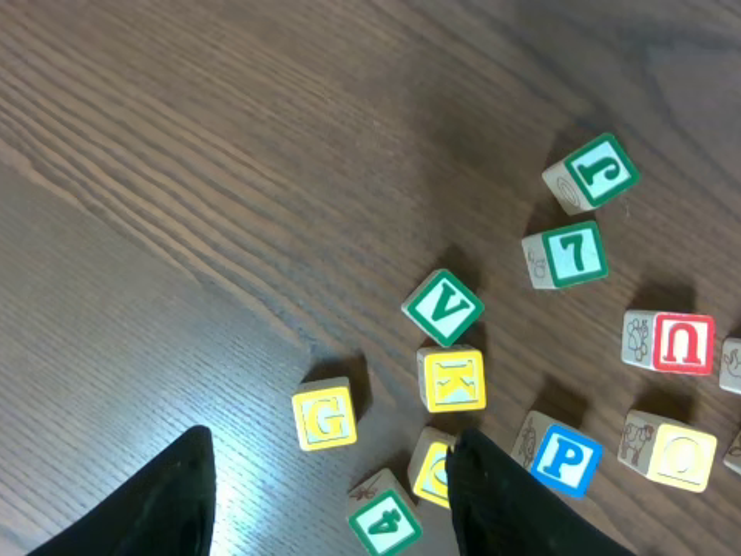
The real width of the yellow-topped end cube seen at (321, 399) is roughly 3.1 cm.
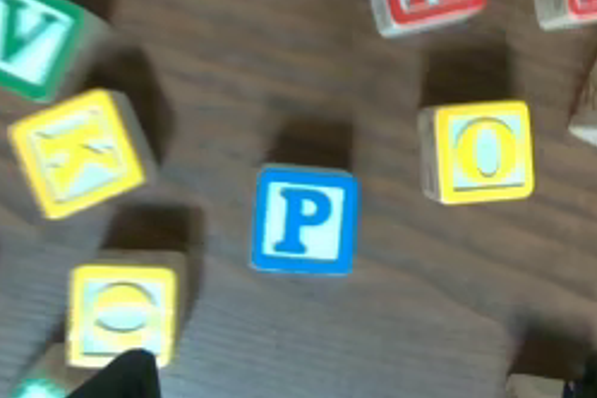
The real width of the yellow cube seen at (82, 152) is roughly 3.4 cm.
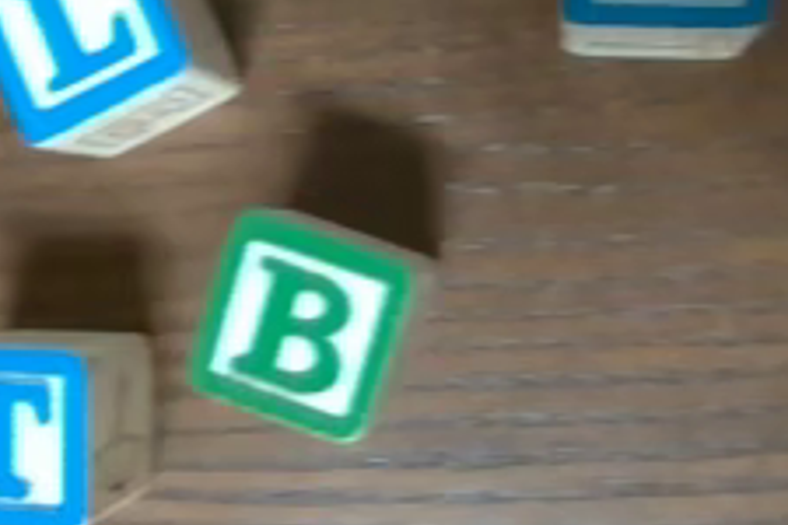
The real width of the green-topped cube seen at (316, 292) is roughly 3.1 cm.
